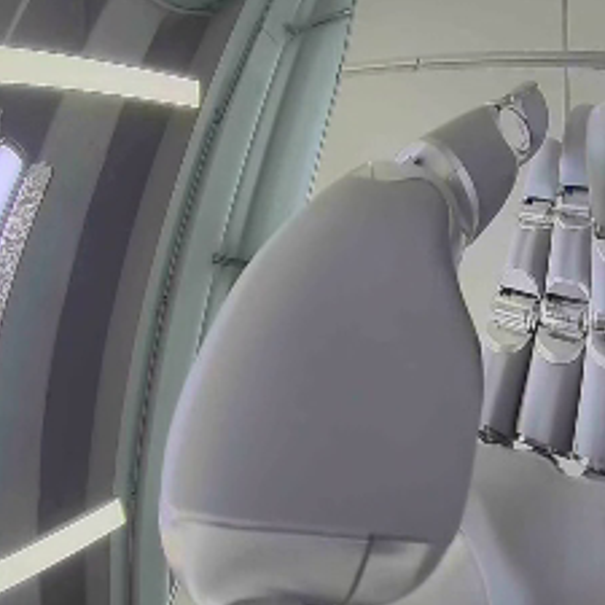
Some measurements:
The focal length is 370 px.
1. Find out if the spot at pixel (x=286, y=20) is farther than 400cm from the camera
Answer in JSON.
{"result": false}
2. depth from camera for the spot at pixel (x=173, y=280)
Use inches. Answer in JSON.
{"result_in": 69.4}
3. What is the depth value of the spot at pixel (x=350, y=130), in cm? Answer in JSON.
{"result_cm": 125.4}
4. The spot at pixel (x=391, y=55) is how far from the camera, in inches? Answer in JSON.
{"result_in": 46.5}
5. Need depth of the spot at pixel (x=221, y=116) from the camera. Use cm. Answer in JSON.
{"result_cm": 186.2}
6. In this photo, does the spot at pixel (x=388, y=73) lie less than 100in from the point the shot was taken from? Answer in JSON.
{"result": true}
